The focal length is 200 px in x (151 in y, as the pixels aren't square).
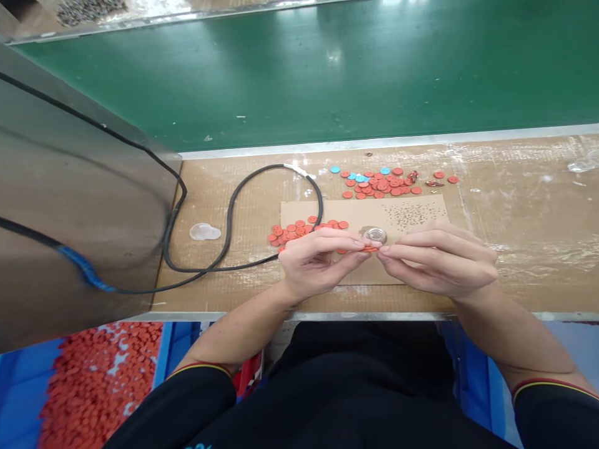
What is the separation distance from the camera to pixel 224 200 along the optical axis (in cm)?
39.8

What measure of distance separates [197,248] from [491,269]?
420 millimetres

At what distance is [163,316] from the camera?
361mm

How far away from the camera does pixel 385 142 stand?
14.43 inches

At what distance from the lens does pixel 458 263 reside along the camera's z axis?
0.132 metres

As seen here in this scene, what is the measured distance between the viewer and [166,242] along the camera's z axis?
0.392 metres

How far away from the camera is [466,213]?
299 mm

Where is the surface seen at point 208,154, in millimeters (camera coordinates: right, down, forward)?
(-189, -196, 443)

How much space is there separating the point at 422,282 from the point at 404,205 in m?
0.208

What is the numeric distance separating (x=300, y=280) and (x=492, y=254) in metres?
0.166

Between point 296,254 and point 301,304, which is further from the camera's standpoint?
point 301,304

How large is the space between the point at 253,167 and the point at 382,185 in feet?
0.845

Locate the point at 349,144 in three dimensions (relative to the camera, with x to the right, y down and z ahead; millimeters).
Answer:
(100, -213, 382)

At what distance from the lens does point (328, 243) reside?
16.9 centimetres

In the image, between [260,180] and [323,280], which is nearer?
[323,280]

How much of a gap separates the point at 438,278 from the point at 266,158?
396mm

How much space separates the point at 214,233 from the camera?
36.1 centimetres

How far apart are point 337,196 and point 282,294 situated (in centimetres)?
23.1

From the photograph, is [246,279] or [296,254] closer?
[296,254]

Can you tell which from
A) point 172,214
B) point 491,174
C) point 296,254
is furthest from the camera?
point 172,214

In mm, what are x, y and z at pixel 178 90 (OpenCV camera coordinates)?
(-298, -442, 530)

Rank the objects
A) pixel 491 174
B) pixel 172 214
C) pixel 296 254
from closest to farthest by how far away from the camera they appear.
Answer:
1. pixel 296 254
2. pixel 491 174
3. pixel 172 214

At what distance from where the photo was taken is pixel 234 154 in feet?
1.411
